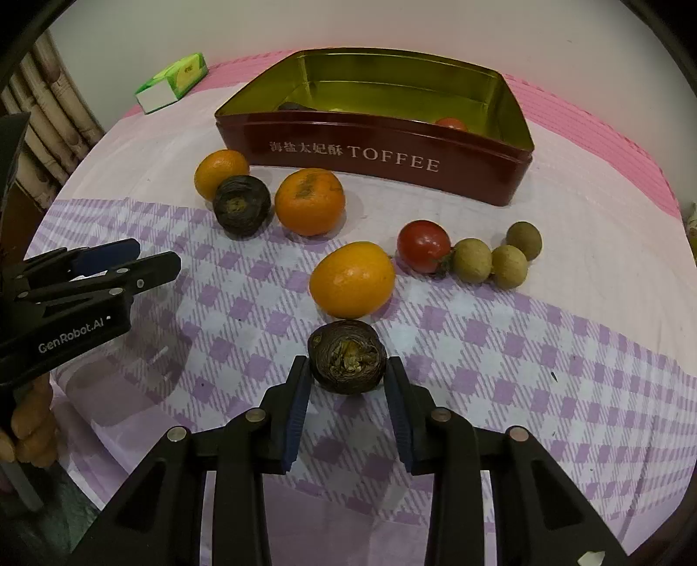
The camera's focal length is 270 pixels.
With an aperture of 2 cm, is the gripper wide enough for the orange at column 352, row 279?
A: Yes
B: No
B
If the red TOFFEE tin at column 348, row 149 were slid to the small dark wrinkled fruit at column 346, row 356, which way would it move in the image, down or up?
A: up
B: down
B
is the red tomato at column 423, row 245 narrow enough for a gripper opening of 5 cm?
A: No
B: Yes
B
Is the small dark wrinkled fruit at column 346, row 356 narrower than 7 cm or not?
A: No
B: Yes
B
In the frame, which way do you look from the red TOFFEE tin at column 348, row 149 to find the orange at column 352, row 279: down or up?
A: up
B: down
B
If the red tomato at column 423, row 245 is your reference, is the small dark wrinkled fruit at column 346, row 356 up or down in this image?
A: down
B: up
A
